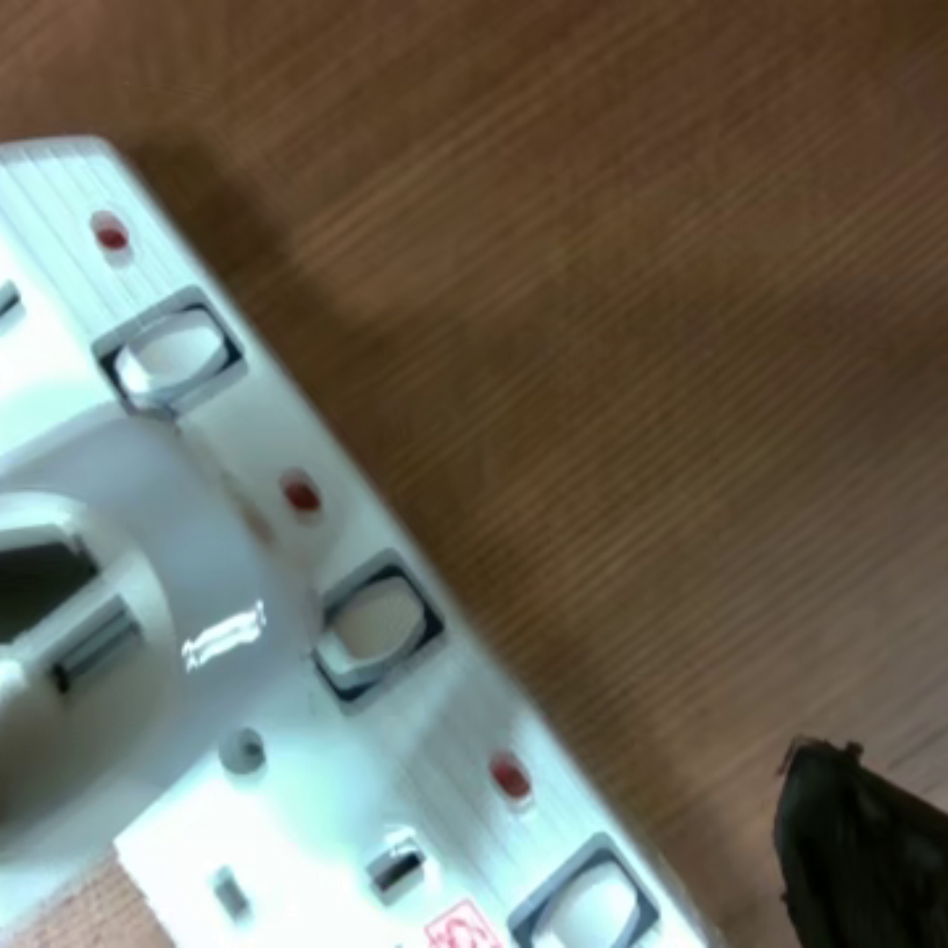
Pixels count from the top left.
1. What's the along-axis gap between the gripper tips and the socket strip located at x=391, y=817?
23 mm
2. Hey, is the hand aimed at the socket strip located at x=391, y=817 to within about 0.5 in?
No
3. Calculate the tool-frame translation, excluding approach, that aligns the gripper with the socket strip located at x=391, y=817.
Right: 3 mm / down: 29 mm
